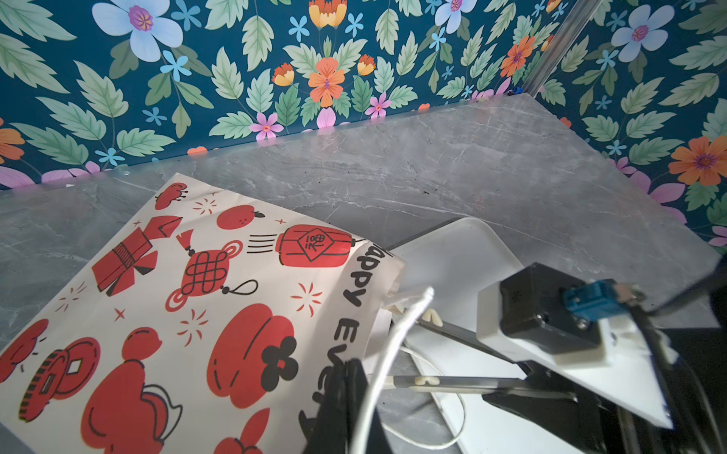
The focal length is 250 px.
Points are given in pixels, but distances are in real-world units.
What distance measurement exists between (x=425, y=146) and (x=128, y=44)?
488 mm

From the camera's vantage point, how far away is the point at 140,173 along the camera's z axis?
0.415m

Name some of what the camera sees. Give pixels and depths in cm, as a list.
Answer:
- paper bag (197, 314): 17.3 cm

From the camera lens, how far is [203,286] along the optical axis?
0.606ft

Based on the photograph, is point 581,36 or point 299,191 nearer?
point 299,191

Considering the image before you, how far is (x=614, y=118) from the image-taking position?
578mm

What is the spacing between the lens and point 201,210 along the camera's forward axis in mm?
229

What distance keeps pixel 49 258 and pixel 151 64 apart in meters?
0.278

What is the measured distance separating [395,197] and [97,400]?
0.399 metres

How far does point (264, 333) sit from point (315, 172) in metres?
0.338

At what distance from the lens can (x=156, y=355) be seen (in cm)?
16.3

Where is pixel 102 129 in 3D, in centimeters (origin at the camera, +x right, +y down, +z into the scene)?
(-37.4, -14.4, 38.4)

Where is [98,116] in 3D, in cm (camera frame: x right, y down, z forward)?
(-36.6, -15.7, 36.9)

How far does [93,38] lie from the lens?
31.0 centimetres

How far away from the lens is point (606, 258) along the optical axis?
1.378ft

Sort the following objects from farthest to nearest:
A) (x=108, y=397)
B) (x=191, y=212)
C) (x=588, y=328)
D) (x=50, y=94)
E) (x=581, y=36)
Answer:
(x=581, y=36)
(x=50, y=94)
(x=191, y=212)
(x=108, y=397)
(x=588, y=328)

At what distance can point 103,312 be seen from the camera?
18.9 cm
